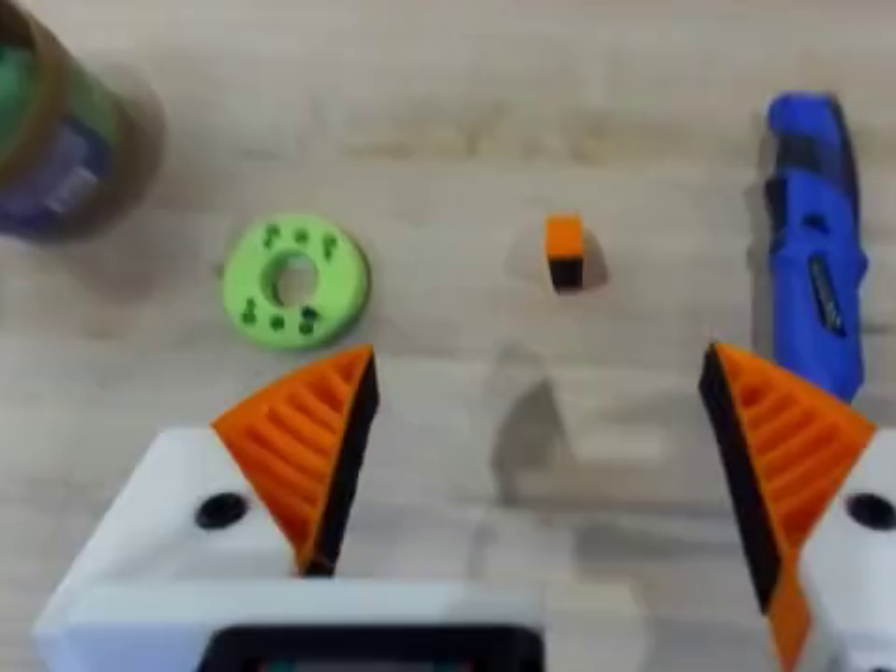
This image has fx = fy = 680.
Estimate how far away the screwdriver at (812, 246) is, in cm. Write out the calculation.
Physical size ≈ 4.9 cm
Edge pixels: (770, 248), (859, 244)
Size in the image = √((859 − 770)² + (248 − 244)²) = 89 px
Distance from the camera = focal length × physical size ÷ size in the image = 680 × 4.9 ÷ 89 = 37.4 cm
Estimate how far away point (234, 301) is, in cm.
42.9
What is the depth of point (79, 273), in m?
0.462
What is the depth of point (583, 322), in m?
0.431
